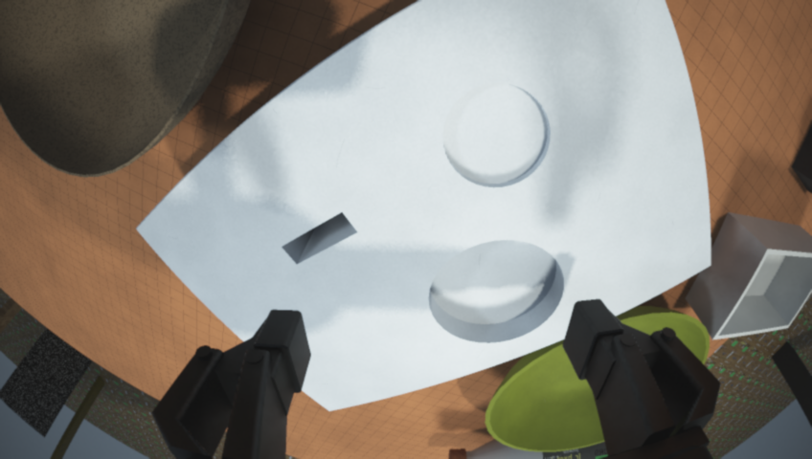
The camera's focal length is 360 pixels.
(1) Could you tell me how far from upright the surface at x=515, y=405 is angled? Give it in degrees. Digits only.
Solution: 45
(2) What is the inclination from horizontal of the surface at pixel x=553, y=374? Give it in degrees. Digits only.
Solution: 0
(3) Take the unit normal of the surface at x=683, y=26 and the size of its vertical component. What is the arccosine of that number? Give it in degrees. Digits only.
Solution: 0
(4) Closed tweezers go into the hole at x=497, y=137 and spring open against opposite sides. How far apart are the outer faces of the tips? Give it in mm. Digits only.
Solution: 33
